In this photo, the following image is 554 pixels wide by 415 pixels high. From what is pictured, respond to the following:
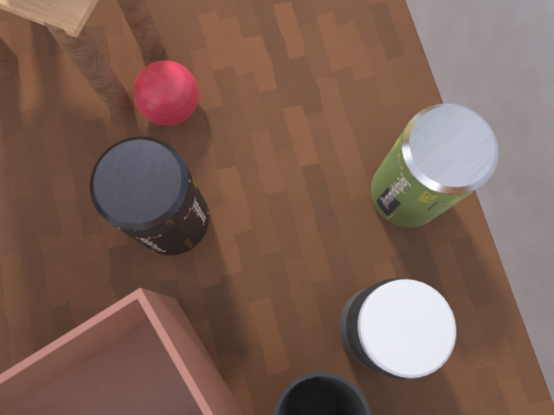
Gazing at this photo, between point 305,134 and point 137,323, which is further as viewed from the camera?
point 305,134

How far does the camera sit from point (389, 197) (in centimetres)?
40.4

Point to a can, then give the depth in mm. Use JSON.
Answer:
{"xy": [434, 165], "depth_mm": 337}

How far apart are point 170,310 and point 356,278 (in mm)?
164

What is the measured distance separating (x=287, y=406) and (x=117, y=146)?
0.245 meters

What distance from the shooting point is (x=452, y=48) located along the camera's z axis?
3.240ft

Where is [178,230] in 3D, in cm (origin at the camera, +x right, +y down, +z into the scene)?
(-7.2, 1.7, 36.6)

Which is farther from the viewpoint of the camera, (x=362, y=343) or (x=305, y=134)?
(x=305, y=134)

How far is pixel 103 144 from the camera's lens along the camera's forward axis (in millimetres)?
467

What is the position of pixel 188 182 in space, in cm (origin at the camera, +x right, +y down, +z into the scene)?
(-5.9, -1.7, 33.6)

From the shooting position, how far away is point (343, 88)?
0.483m

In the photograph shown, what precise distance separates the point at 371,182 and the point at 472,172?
0.415 ft

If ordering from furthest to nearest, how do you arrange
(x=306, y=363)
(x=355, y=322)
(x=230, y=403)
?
1. (x=306, y=363)
2. (x=230, y=403)
3. (x=355, y=322)

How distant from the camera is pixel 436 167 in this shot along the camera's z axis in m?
0.336

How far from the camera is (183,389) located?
0.414 m

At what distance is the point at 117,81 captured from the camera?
42.9 centimetres

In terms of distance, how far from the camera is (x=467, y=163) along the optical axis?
13.27 inches

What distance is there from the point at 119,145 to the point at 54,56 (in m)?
0.214
